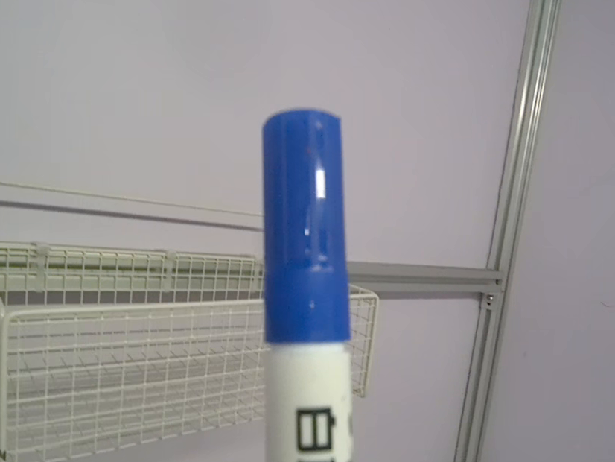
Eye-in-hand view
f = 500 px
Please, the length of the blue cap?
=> 33 mm.
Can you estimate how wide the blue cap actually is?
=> 12 mm.
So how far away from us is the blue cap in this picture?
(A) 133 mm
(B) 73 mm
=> B
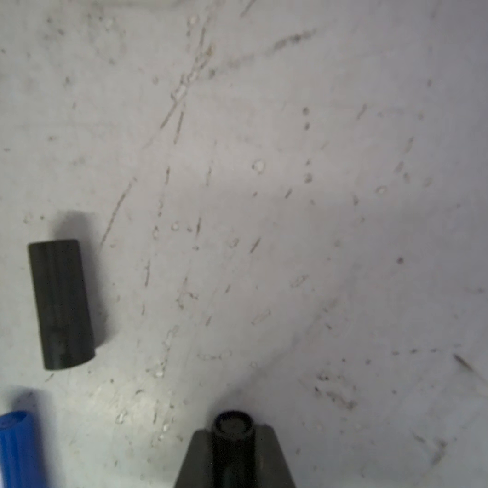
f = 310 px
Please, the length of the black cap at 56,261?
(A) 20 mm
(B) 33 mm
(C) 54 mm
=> B
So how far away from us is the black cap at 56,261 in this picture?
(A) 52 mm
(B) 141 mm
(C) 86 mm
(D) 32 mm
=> C
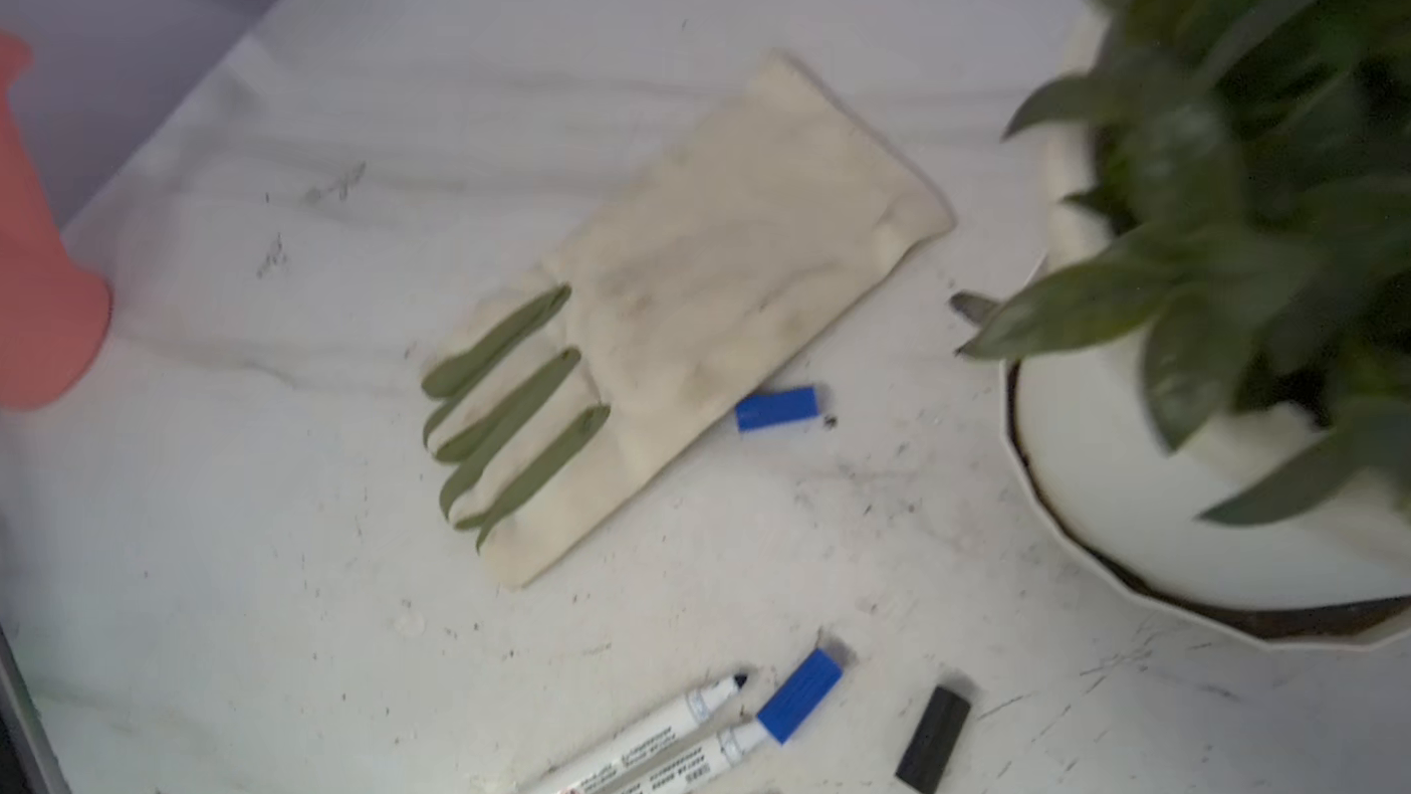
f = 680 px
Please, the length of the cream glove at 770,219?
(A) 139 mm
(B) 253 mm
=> B
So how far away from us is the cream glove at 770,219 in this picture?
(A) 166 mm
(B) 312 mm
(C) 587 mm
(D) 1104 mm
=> B
